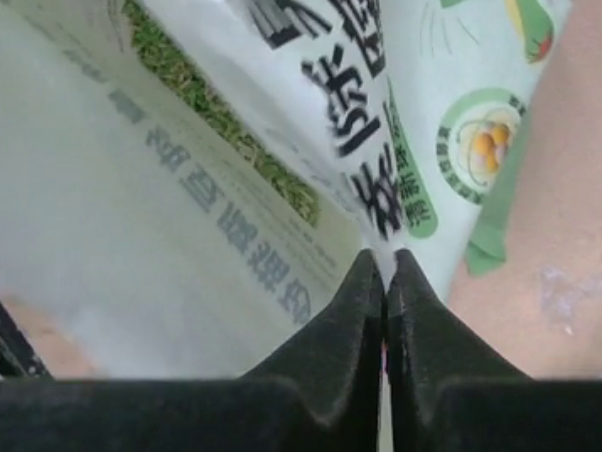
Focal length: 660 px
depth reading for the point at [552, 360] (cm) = 32.5
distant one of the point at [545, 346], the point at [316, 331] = point at [545, 346]
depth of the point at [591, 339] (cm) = 32.0
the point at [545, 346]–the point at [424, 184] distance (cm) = 17.3
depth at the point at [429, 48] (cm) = 19.2
